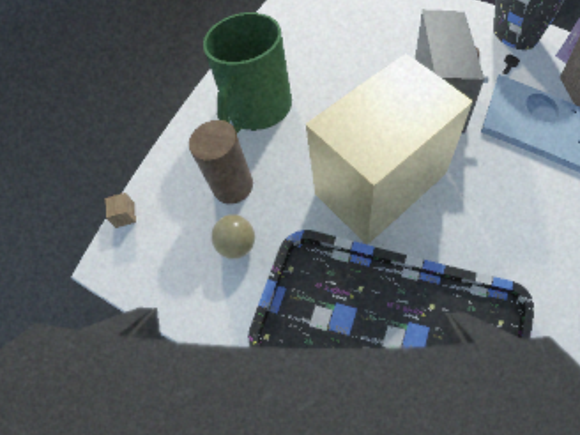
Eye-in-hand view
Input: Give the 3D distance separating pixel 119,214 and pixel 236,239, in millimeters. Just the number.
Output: 131
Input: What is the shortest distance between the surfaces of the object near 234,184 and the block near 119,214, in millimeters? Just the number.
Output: 86
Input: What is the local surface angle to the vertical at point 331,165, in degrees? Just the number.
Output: 0
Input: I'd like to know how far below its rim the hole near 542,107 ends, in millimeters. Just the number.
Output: 8
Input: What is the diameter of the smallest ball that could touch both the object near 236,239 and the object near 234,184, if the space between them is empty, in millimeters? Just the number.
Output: 24
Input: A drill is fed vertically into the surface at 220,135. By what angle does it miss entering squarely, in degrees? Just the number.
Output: 0
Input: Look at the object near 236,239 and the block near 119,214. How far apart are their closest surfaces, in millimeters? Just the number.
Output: 94
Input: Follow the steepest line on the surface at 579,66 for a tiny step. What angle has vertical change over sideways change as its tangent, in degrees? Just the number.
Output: 90
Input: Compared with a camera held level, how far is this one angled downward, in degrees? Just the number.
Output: 64
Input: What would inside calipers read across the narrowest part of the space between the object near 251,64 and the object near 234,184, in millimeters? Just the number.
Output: 12
